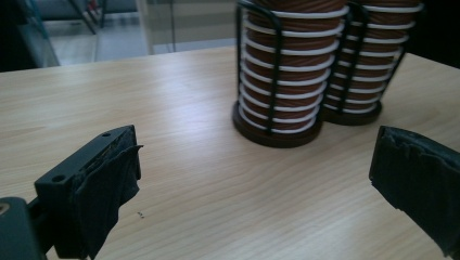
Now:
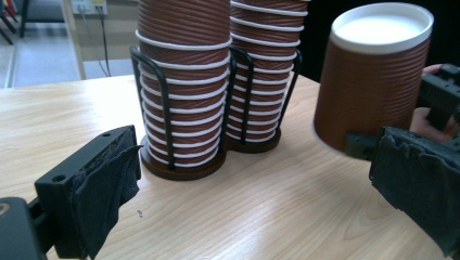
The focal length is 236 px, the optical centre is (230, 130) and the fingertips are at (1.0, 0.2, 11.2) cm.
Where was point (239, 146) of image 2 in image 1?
[335, 117]
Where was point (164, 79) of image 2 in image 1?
[280, 30]
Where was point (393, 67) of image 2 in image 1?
out of view
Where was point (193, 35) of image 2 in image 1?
out of view
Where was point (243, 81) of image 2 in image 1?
[352, 41]
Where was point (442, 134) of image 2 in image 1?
out of view
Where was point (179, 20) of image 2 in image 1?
out of view
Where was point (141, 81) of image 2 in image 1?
[244, 38]
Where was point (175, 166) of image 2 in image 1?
[272, 131]
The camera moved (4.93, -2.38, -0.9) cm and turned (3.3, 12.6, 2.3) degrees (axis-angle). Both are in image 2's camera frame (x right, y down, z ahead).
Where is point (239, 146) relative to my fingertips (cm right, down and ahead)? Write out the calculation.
In image 1: (335, 117)
Lens distortion: small
Without the rotation = (335, 117) rotated by (-3.3, -12.6, -2.3) degrees = (277, 128)
Disparity in x = 277 − 239 = 38 px
Pixels from centre = 277 − 230 = 47 px
Depth = (focal length × move right − pixels from centre × move ahead) / disparity = (236 × 4.93 − 47 × (-0.9)) / 38 = (1163.48 − (-42.3)) / 38 = 1205.78 / 38 = 31.7 cm
Right of the camera = (x − centre x) × depth / focal length = (239 − 230) × 31.7 / 236 = 1.2 cm
Down from the camera = (y − centre y) × depth / focal length = (146 − 130) × 31.7 / 236 = 2.1 cm
From the fingertips = (right, down, depth) − fingertips = (1.2, 2.1, 31.7) − (1.0, 0.2, 11.2) = (0.2, 1.9, 20.5) cm
Between the fingers? no
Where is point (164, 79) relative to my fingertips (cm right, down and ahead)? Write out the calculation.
In image 1: (280, 30)
Lens distortion: small
Without the rotation = (280, 30) rotated by (-3.3, -12.6, -2.3) degrees = (223, 47)
Disparity in x = 223 − 164 = 59 px
Pixels from centre = 223 − 230 = -7 px
Depth = (focal length × move right − pixels from centre × move ahead) / disparity = (236 × 4.93 − (-7) × (-0.9)) / 59 = (1163.48 − 6.3) / 59 = 1157.18 / 59 = 19.6 cm
Right of the camera = (x − centre x) × depth / focal length = (164 − 230) × 19.6 / 236 = -5.5 cm
Down from the camera = (y − centre y) × depth / focal length = (79 − 130) × 19.6 / 236 = -4.2 cm
From the fingertips = (right, down, depth) − fingertips = (-5.5, -4.2, 19.6) − (1.0, 0.2, 11.2) = (-6.5, -4.4, 8.4) cm
Between the fingers? no
